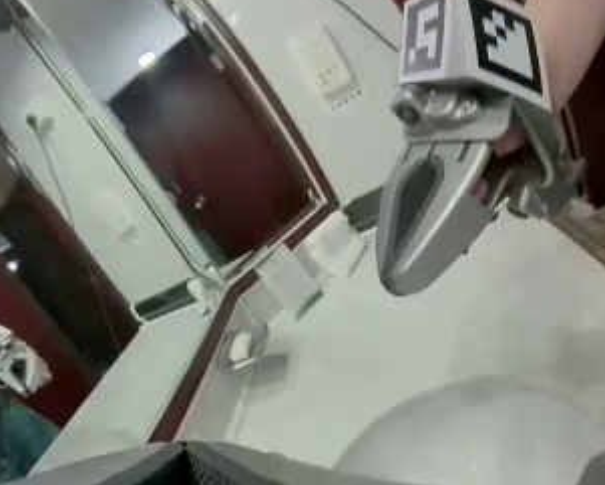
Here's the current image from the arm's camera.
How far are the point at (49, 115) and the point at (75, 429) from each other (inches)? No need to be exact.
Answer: ~39 in
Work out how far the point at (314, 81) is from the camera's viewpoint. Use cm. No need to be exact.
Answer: Estimated at 71 cm.
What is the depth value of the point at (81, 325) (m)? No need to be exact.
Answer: Roughly 1.39 m.
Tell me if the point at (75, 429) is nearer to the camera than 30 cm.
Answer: no
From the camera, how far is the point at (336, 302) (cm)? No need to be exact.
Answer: 64 cm from the camera.
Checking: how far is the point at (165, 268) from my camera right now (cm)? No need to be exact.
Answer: Somewhere near 93 cm.
